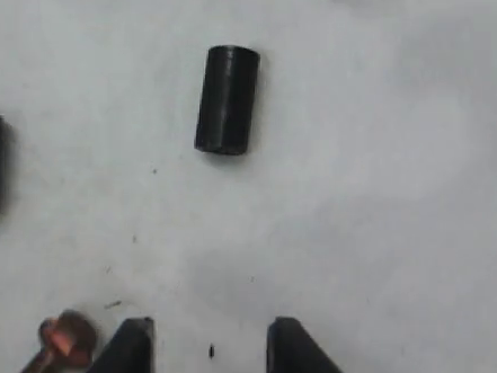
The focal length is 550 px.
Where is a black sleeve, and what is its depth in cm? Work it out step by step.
Location: (225, 98)
Edge pixels: (220, 153), (235, 46)
Apparent size = √((235 - 220)² + (153 - 46)²) = 108 px
Physical size ≈ 3.7 cm
Distance from the camera = focal length × physical size / apparent size = 550 × 3.7 / 108 = 18.8 cm
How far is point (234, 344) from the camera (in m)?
0.20
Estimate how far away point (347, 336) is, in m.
0.20
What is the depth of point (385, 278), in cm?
19.8
